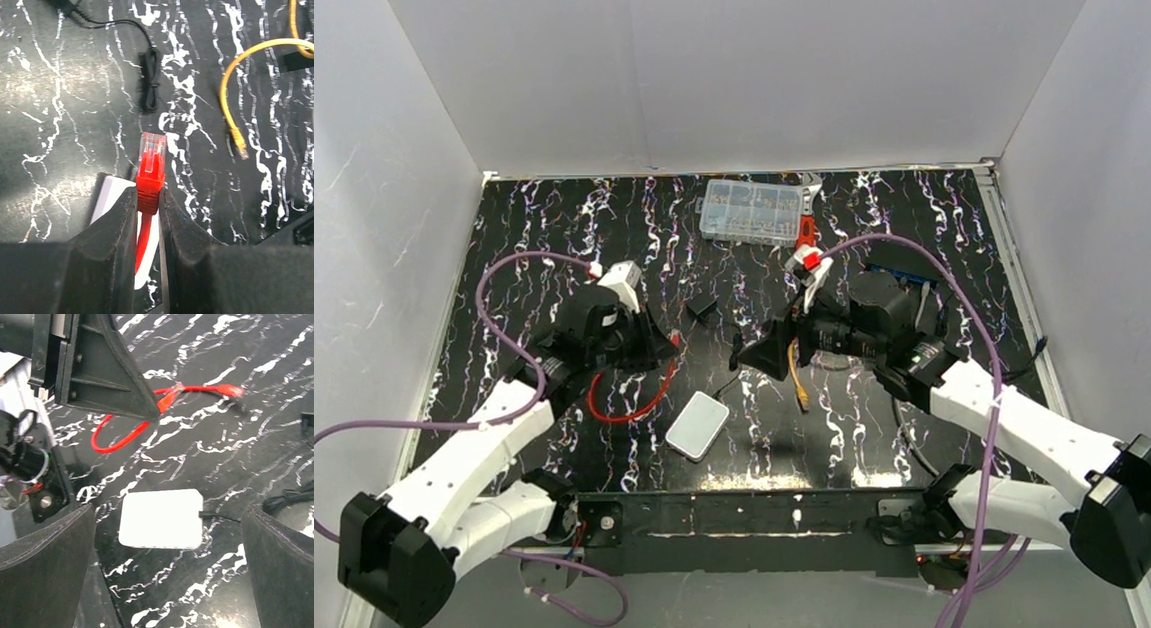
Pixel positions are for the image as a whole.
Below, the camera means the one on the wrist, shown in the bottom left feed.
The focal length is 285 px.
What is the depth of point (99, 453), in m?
0.46
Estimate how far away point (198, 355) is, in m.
0.46
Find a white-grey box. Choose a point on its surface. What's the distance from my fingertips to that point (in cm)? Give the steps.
Where the fingertips would meet: at (156, 507), depth ≈ 14.9 cm
White-grey box: at (161, 518), depth ≈ 35.1 cm
Forward = object depth - fingertip depth = 35.1 - 14.9 = 20.2 cm
Right of the fingertips ≈ -0.4 cm
Down from the fingertips ≈ 3.7 cm
Distance = √(forward² + right² + down²) = √(20.2² + (-0.4)² + 3.7²) = 20.5 cm
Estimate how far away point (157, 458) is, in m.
0.42
